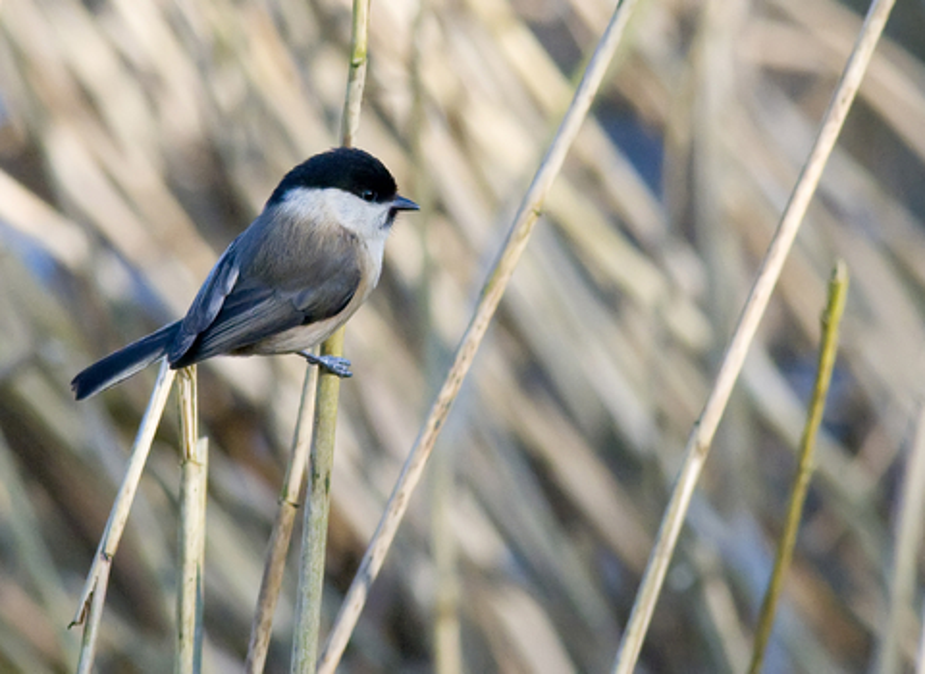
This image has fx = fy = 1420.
Could you tell me the width of the small bird at <280, 272>? -> Around 5.1 cm across.
Estimate the camera's range to the small bird at <280, 272>. -> It's about 40.8 cm away.
Give me the longest visible dimension of the small bird at <280, 272>. -> About 10.9 cm, I think.
